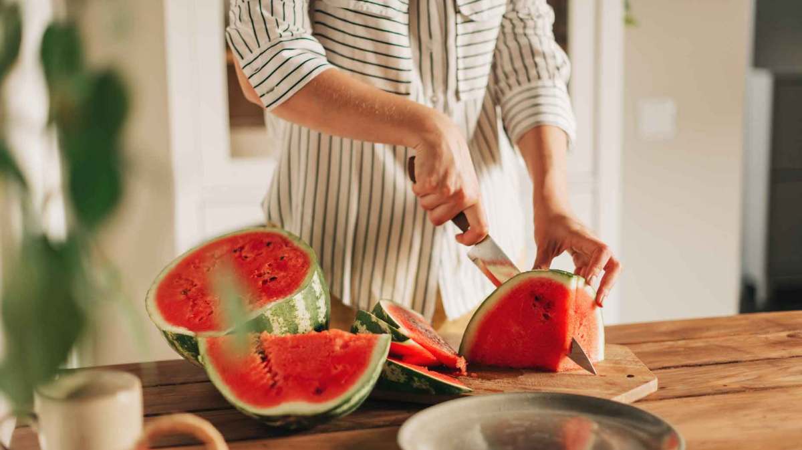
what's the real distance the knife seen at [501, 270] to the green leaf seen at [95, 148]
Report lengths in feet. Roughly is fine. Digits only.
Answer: 3
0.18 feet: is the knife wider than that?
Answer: No
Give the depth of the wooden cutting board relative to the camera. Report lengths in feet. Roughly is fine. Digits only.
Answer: 5
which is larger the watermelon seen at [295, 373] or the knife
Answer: knife
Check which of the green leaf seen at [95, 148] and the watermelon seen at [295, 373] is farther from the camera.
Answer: watermelon
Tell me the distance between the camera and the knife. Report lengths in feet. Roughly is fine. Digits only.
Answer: 5
